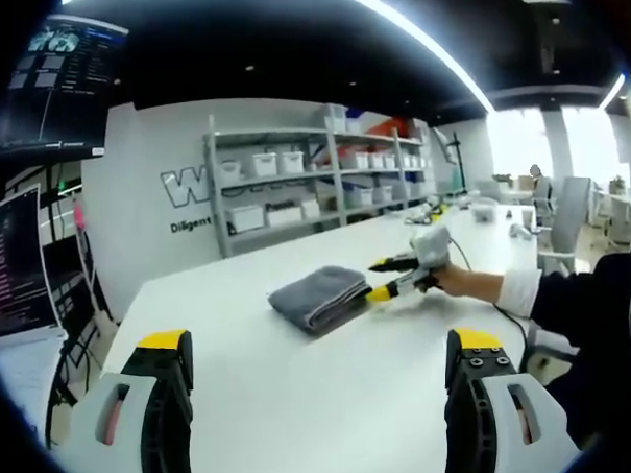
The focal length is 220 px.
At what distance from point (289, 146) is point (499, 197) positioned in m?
3.076

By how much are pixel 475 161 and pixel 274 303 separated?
650.4 centimetres

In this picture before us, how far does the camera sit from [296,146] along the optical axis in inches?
122.18

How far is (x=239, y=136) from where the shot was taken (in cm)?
218.9

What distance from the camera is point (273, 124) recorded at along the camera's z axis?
289.3cm

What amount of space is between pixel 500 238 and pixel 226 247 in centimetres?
221.3

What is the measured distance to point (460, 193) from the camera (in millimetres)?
1758

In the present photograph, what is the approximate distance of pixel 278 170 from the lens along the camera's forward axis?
7.918 ft

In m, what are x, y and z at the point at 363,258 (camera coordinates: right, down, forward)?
(0.175, 0.080, 0.793)

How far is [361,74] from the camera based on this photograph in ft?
8.544

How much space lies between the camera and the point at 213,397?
23.7cm

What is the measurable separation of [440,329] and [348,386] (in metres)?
0.191

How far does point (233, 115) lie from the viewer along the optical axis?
255.0 centimetres

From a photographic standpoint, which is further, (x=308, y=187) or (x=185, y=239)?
(x=308, y=187)

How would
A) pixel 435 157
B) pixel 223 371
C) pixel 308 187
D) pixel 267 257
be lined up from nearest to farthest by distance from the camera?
1. pixel 223 371
2. pixel 267 257
3. pixel 308 187
4. pixel 435 157

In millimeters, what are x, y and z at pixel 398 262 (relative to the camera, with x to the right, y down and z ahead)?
(178, 56, 448)

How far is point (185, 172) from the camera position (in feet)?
7.527

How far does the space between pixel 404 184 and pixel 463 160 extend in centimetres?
317.7

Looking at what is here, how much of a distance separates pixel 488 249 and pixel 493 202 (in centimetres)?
56.4

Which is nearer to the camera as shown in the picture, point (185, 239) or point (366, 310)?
point (366, 310)

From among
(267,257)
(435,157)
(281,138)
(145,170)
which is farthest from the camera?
(435,157)

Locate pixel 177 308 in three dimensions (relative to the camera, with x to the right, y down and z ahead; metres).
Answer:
(-0.421, 0.220, 0.558)
